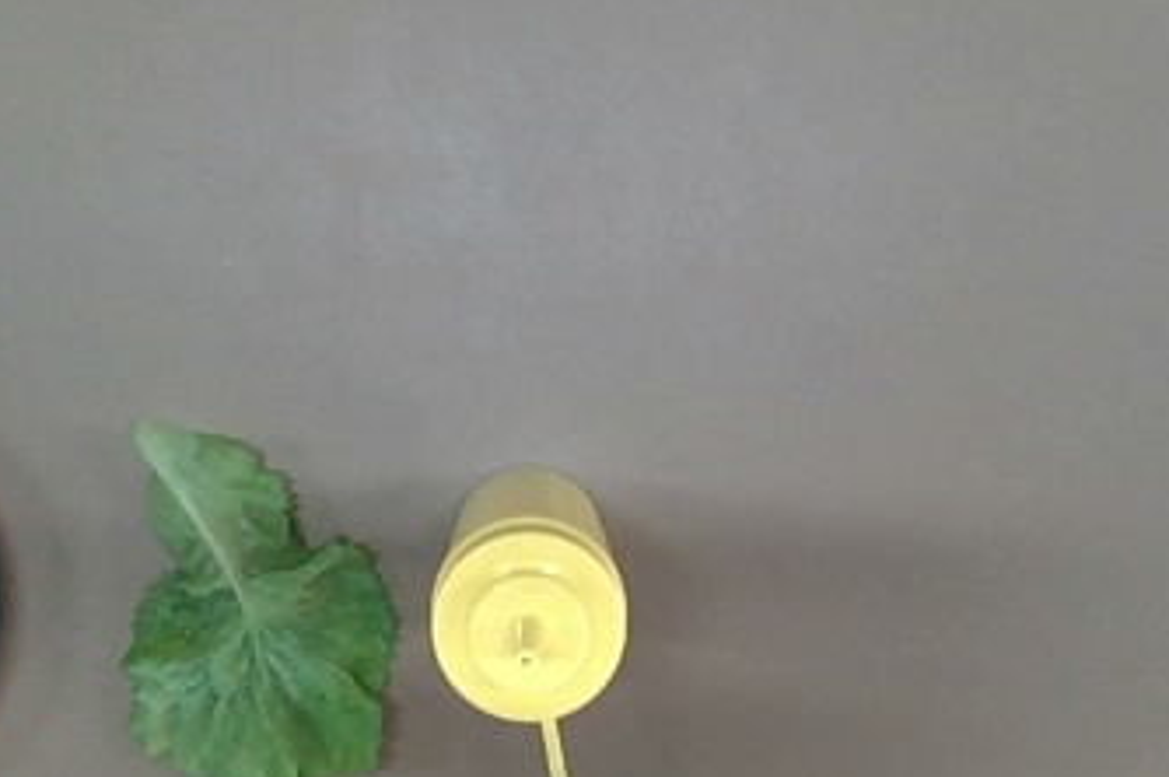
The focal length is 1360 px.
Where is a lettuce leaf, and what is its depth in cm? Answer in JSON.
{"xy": [260, 652], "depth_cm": 57.2}
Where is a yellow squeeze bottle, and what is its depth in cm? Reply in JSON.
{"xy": [533, 607], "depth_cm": 41.0}
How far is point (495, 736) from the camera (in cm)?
59.1
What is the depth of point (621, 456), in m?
0.584
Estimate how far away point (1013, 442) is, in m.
0.583
